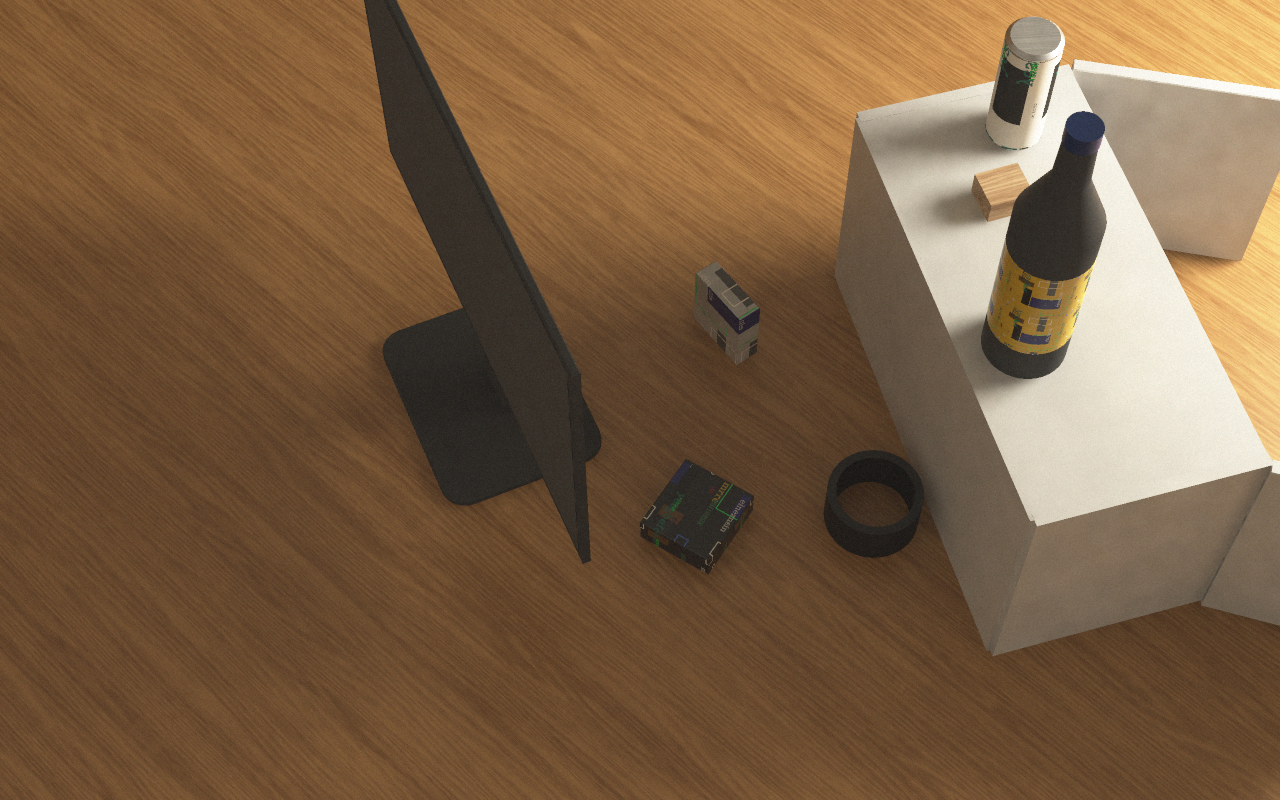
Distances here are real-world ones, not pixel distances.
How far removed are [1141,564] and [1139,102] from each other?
0.464 m

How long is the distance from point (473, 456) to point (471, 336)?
5.65 inches

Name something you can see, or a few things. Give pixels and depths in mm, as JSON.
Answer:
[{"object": "monitor", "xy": [496, 305], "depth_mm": 1827}, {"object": "bottle", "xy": [1047, 259], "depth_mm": 1646}]

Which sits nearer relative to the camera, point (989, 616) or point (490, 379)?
point (989, 616)

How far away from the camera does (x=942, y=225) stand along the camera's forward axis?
188.4cm

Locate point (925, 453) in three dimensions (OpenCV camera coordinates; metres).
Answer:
(0.277, 0.052, 1.990)

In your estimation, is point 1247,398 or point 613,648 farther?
point 1247,398

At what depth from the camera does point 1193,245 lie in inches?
85.45

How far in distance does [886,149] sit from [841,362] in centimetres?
27.2

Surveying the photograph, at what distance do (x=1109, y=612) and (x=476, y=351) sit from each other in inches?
26.94

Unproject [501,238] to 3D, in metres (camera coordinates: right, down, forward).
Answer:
(-0.114, -0.133, 1.686)

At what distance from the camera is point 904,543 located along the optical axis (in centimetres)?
199.5

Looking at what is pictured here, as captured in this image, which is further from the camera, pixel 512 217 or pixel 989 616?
pixel 512 217

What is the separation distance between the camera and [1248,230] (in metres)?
2.132

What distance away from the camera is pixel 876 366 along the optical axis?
82.39 inches

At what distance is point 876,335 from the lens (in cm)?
206.4

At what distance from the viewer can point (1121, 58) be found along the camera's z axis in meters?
2.328

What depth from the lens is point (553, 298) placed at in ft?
7.085
